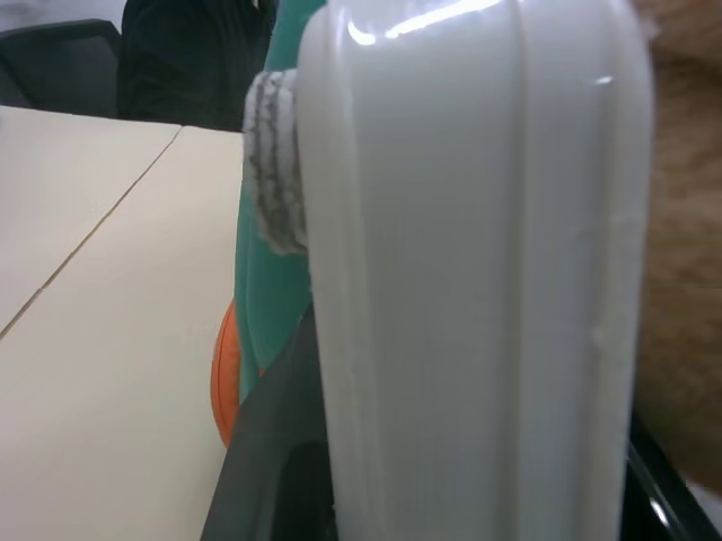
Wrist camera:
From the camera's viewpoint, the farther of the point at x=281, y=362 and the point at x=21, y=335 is the point at x=21, y=335.
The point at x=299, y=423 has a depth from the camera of 5.9 cm.
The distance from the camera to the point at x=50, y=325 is 27.5 cm.
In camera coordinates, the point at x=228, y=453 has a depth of 5.9 cm.
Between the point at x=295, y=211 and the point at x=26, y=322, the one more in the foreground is the point at x=295, y=211.
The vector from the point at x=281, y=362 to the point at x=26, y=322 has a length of 28.6 cm.
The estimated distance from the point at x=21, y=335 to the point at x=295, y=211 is 28.7 cm.
